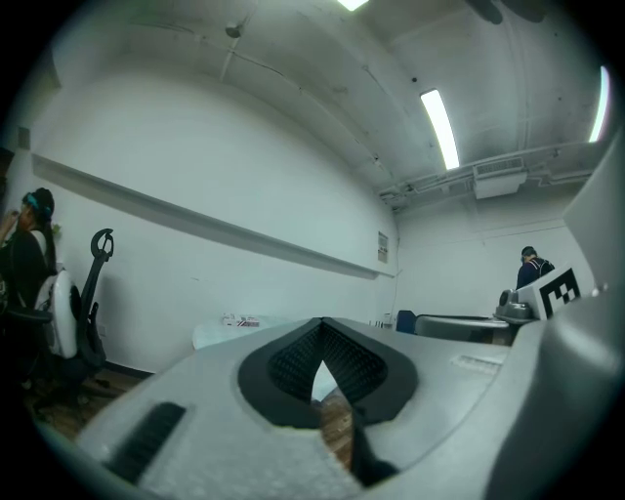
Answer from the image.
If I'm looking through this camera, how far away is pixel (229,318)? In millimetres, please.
Roughly 890 mm.
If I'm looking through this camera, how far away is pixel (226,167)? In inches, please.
42.6 in from the camera.
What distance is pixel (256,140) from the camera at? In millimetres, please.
Its depth is about 1266 mm.
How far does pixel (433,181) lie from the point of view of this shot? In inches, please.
85.9 in.
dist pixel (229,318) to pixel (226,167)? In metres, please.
Approximately 1.235 m.
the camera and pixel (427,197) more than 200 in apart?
nope
